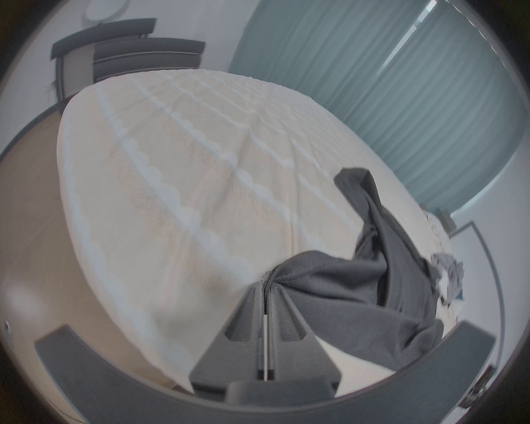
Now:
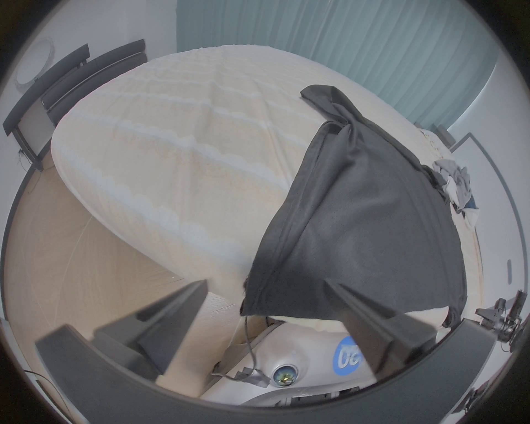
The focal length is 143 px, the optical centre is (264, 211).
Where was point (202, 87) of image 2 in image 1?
[233, 132]
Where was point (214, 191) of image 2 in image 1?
[206, 311]
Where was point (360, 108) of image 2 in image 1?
[381, 194]
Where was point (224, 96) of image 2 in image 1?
[253, 154]
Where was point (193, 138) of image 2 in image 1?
[198, 215]
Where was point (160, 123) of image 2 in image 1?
[167, 169]
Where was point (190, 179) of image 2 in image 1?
[179, 285]
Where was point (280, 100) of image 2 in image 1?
[311, 177]
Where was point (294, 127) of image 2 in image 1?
[319, 225]
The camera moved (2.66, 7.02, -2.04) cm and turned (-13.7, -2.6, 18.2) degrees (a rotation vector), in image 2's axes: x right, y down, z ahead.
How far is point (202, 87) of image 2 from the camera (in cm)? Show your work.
Match in image 1: (233, 132)
Lens distortion: too large to triangulate
Depth by eye ≈ 18.3 cm
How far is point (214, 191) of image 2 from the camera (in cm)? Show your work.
Match in image 1: (206, 311)
Lens distortion: too large to triangulate
Depth by eye ≈ 11.5 cm
